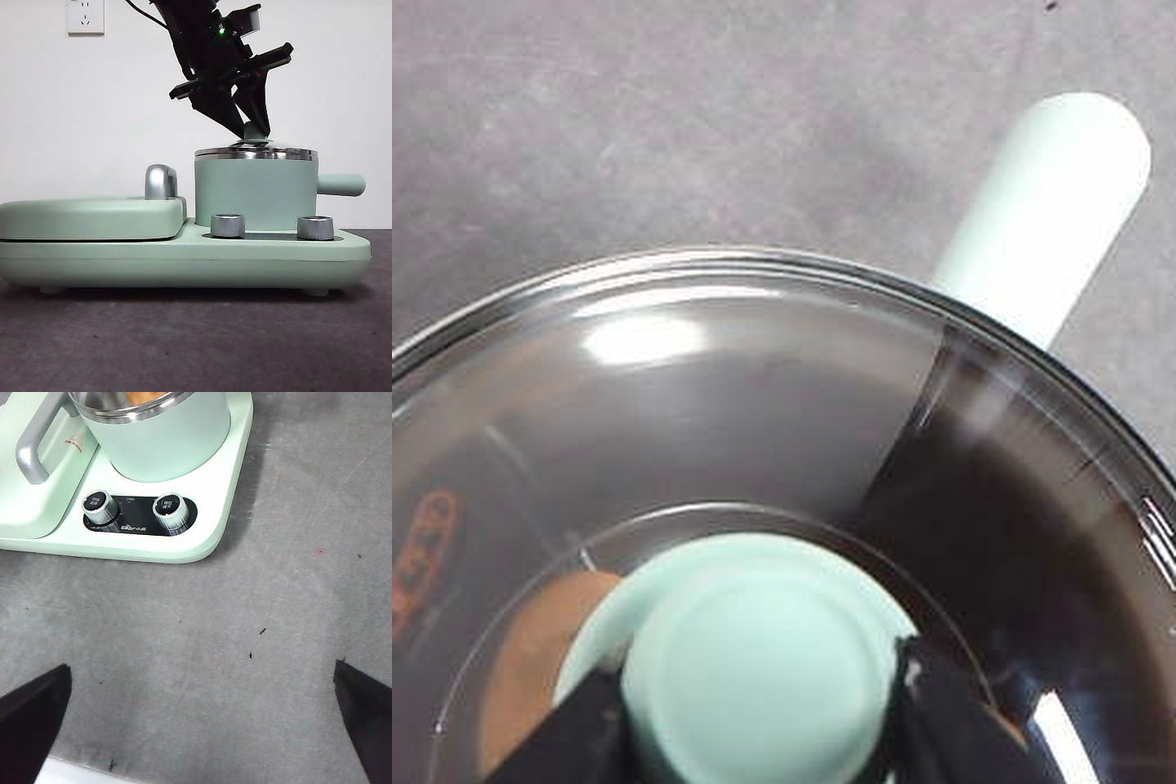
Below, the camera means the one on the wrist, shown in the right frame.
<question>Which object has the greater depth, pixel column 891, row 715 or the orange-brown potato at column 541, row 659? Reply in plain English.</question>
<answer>Ranking pixel column 891, row 715 and the orange-brown potato at column 541, row 659 by depth, the farther comes out as the orange-brown potato at column 541, row 659.</answer>
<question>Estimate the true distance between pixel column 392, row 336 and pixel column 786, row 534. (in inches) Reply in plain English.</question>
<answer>The estimated distance from pixel column 786, row 534 to pixel column 392, row 336 is 7.8 in.</answer>
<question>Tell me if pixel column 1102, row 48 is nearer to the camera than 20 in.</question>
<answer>yes</answer>
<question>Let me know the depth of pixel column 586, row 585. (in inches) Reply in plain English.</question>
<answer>The camera's distance to pixel column 586, row 585 comes out to 6.5 in.</answer>
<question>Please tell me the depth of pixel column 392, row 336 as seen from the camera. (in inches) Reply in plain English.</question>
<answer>The distance from the camera to pixel column 392, row 336 is 12.8 in.</answer>
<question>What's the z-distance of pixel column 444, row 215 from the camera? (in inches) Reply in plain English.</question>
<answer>The distance between the lens and pixel column 444, row 215 is 13.6 in.</answer>
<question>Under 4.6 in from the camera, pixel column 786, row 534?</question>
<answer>no</answer>
